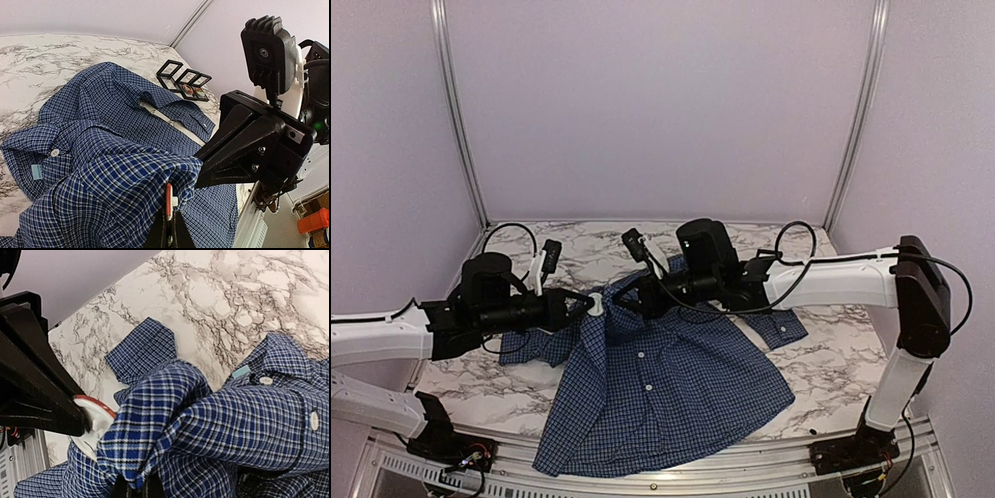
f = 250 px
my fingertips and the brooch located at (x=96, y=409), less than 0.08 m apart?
yes
